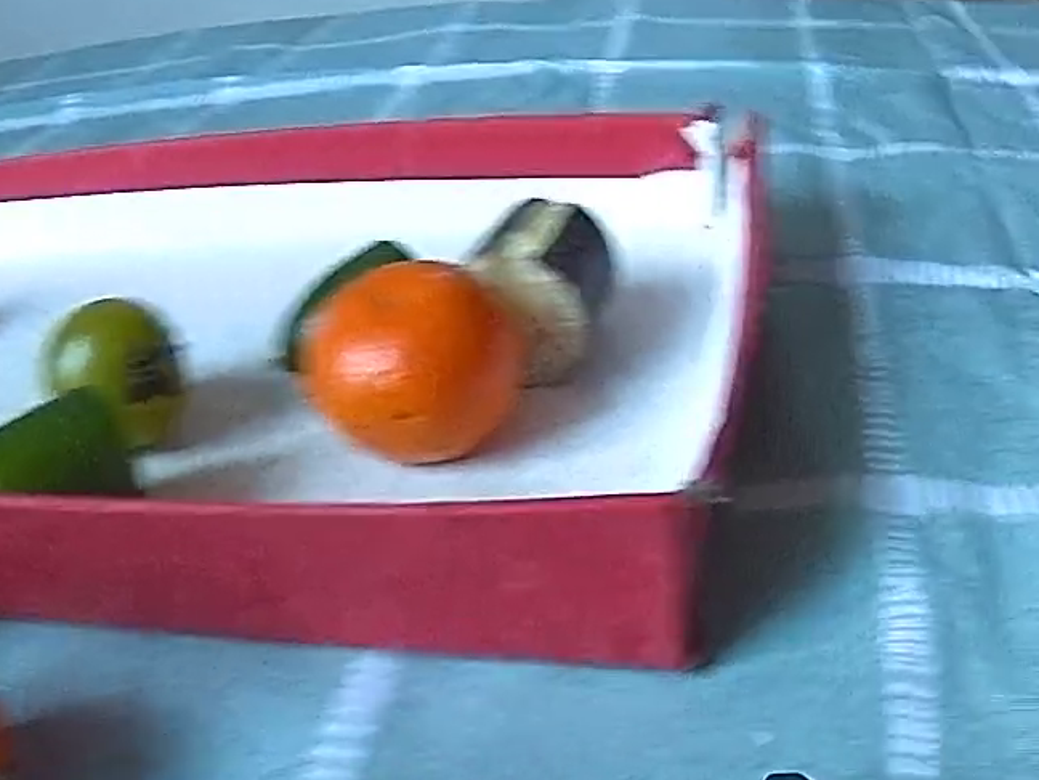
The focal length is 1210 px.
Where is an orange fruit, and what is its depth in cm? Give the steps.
Pixel: (414, 360)
Opposite edges: (341, 288), (489, 437)
Span in pixels = sqrt((489 - 341)**2 + (437 - 288)**2) = 210 px
Actual span ~ 4.3 cm
Distance from the camera = focal length * actual span / span in pixels = 1210 * 4.3 / 210 = 24.8 cm
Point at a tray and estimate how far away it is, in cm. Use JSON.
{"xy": [547, 548], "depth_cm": 18.3}
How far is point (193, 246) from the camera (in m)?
0.37
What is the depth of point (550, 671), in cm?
19.8
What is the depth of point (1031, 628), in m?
0.18
